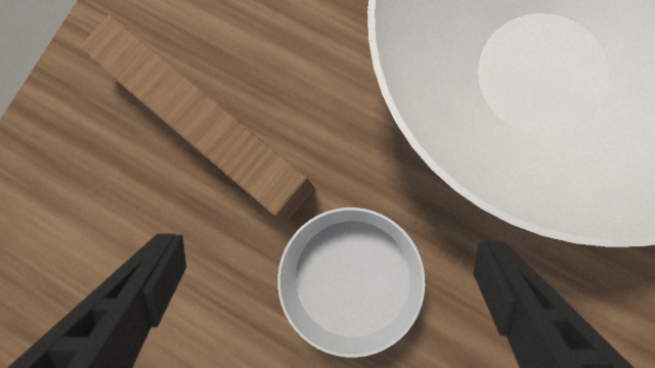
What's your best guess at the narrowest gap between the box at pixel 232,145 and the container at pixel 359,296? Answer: Roughly 0.011 meters.
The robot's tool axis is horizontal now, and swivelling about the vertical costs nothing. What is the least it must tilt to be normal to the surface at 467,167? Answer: Roughly 38°.
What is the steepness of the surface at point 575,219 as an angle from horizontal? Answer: Roughly 55°.
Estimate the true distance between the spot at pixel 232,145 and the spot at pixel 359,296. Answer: Roughly 0.085 meters.
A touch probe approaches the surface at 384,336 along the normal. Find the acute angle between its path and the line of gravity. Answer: Roughly 83°.
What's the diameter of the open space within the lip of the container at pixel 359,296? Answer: Roughly 0.056 meters.
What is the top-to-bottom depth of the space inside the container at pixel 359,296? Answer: Roughly 0.024 meters.
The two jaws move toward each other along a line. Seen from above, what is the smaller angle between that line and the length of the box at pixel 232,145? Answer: Roughly 39°.
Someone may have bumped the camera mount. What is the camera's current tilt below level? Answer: Roughly 81°.
